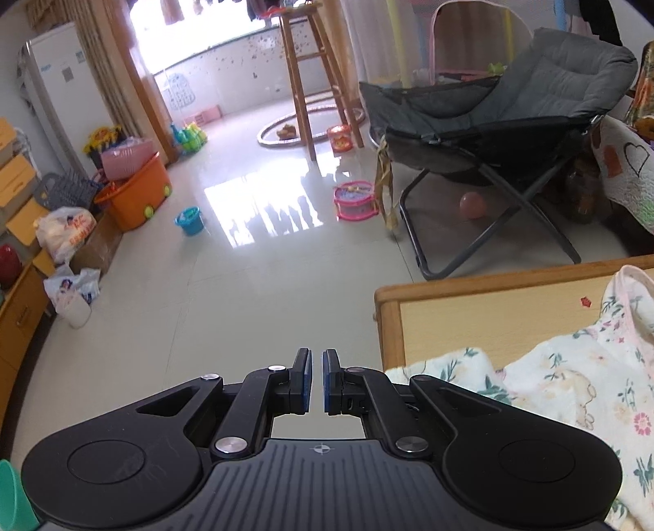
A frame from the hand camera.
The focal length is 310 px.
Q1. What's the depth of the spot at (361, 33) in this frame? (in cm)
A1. 131cm

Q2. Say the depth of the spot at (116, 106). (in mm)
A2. 1733mm

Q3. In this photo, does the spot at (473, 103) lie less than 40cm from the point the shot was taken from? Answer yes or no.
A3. No

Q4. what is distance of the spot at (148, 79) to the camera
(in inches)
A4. 75in

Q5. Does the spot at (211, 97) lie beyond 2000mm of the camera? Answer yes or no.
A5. Yes

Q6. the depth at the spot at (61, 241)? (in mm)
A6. 1157mm

